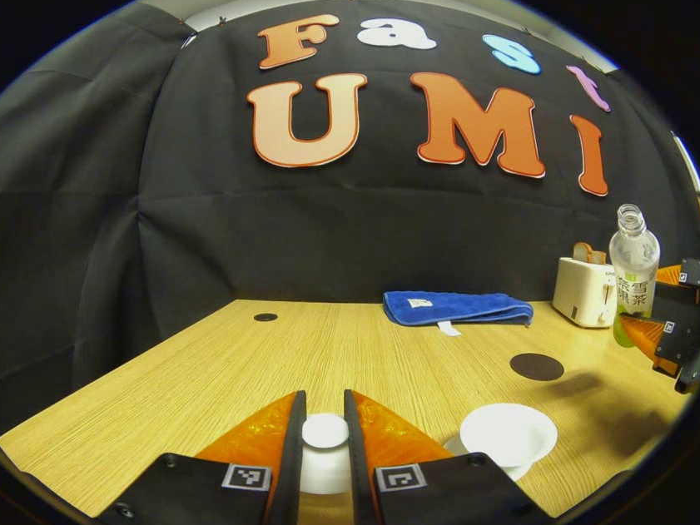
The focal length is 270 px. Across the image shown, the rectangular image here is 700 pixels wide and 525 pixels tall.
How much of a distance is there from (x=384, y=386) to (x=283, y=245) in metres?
0.482

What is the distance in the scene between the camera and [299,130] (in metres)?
0.601

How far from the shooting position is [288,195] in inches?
25.22

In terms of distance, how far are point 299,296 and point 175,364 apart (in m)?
0.424

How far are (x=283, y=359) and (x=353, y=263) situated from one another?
0.356m

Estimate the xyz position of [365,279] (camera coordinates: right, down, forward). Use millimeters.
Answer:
(41, 49, 688)

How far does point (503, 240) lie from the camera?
620 millimetres

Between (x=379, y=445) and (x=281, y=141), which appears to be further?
(x=281, y=141)

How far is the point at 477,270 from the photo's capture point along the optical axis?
652 millimetres

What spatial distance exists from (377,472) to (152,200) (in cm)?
78.2

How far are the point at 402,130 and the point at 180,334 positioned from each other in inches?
28.54

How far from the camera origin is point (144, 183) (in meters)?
0.540

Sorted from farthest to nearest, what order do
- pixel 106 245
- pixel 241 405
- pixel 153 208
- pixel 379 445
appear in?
pixel 153 208, pixel 106 245, pixel 241 405, pixel 379 445

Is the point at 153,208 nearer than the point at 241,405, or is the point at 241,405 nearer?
the point at 241,405

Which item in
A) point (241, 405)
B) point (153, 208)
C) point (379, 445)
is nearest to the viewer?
point (379, 445)

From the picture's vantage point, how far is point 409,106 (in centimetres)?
55.8

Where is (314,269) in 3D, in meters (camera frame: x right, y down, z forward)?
(-0.093, 0.022, 0.689)

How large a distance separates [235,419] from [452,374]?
300 millimetres

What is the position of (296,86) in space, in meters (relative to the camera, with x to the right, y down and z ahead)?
(-0.125, -0.550, 0.568)

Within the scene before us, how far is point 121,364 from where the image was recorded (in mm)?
433

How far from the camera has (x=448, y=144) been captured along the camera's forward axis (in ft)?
1.877

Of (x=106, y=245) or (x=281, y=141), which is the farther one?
(x=281, y=141)

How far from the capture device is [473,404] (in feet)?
0.843
